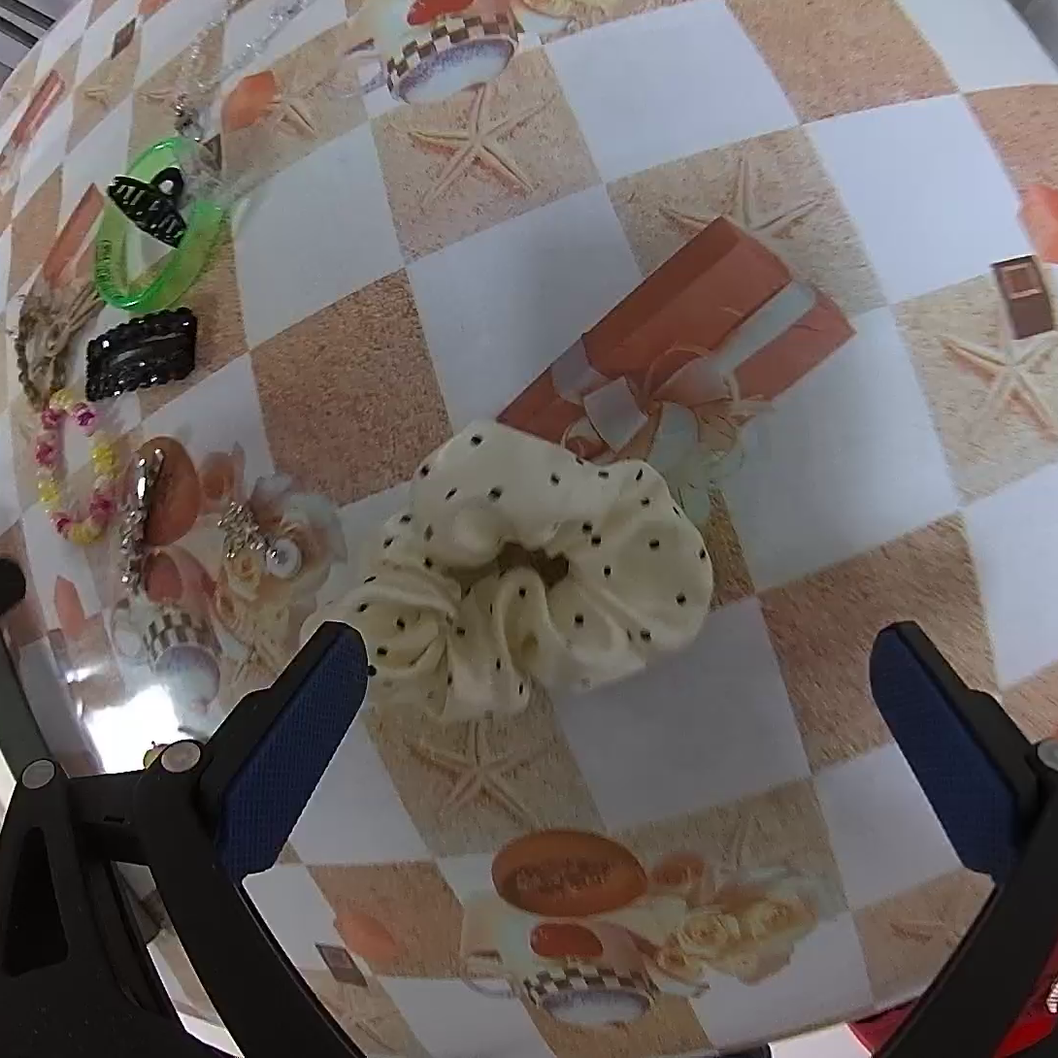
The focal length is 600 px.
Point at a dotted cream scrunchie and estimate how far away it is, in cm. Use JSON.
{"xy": [536, 574], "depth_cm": 14.2}
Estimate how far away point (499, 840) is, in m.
0.168
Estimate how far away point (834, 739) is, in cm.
15.9
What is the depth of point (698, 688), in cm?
16.3
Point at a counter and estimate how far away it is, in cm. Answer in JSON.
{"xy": [876, 117], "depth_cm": 15.9}
